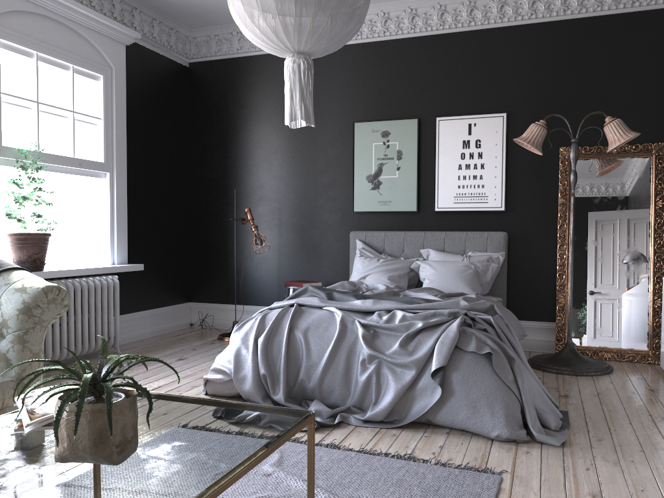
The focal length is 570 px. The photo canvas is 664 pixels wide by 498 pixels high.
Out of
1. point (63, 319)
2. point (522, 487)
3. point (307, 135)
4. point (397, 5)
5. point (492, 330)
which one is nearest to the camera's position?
point (522, 487)

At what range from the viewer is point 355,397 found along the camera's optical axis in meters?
3.92

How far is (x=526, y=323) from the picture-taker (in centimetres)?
628

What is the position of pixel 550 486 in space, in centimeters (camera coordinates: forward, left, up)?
(289, -110, -114)

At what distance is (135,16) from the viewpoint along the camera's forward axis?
257 inches

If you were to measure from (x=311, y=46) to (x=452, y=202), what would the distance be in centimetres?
373

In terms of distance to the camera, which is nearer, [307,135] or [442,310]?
[442,310]

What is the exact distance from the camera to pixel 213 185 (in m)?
7.58

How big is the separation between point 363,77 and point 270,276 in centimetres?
270

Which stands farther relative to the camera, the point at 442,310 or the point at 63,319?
the point at 63,319

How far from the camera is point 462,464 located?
3144 mm

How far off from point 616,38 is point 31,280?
19.0ft

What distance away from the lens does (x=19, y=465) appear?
1.70 meters

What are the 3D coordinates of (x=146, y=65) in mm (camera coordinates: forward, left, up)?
(6833, 2208, 2322)

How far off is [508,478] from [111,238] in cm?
480

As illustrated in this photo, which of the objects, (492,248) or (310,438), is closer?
(310,438)

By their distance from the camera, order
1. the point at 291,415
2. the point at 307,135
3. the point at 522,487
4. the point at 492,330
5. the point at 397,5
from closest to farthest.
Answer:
the point at 291,415, the point at 522,487, the point at 492,330, the point at 397,5, the point at 307,135

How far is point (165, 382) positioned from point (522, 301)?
3822 millimetres

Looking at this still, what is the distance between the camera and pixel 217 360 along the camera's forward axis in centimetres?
441

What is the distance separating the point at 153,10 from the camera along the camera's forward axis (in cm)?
677

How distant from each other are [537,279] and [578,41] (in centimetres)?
252

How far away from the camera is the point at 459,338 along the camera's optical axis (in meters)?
3.89

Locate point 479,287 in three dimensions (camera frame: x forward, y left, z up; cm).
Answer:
(581, -149, -27)
